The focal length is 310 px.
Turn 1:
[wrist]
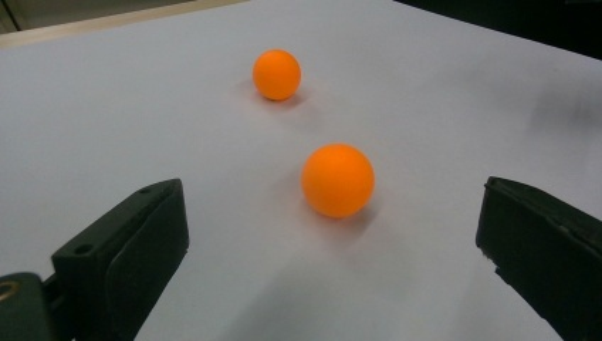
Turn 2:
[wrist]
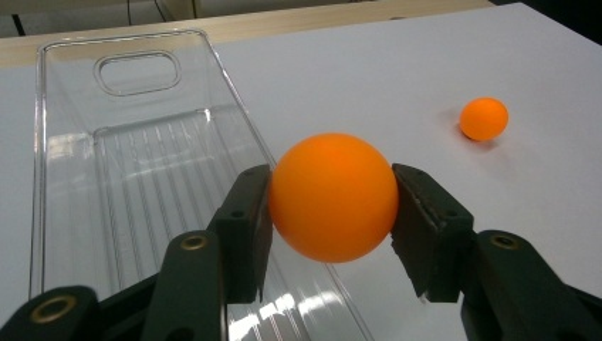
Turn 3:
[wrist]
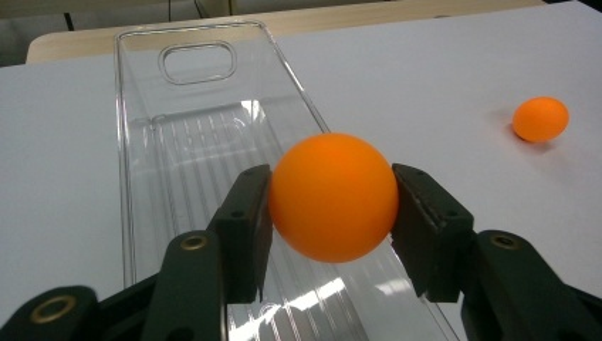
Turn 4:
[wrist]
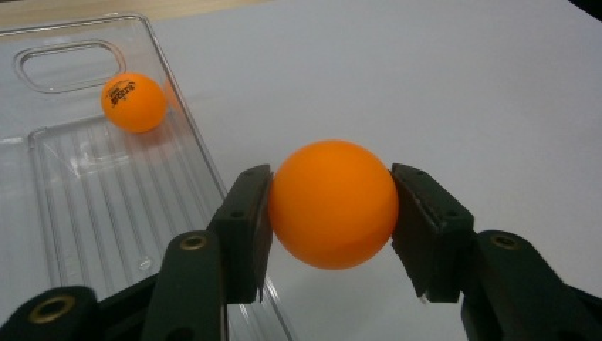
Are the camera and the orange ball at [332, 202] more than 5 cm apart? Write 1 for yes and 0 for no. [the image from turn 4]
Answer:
1
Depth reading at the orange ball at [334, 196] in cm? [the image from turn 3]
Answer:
7.1
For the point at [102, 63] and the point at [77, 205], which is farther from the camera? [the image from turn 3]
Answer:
point at [102, 63]
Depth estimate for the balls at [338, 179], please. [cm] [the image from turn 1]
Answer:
15.3
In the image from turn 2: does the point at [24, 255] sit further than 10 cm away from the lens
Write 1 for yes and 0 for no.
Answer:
1
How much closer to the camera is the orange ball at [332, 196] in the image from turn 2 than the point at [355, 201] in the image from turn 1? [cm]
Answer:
8.6
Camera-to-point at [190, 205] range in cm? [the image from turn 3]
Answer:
20.9
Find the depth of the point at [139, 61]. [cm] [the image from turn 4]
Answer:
26.5
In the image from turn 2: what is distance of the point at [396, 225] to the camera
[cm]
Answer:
9.0
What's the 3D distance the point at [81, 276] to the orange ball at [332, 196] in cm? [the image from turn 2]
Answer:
17.9
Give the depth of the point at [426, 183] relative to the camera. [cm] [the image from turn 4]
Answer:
8.3
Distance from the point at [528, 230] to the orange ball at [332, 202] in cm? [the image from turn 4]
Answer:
23.9
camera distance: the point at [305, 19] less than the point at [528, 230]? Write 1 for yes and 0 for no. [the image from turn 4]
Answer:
0
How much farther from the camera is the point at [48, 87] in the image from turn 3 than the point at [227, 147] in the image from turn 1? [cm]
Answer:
5.3
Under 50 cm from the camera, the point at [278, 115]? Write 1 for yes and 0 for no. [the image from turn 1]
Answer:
1
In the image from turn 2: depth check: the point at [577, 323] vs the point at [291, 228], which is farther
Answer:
point at [291, 228]
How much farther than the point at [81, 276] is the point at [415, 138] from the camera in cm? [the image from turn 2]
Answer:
11.1
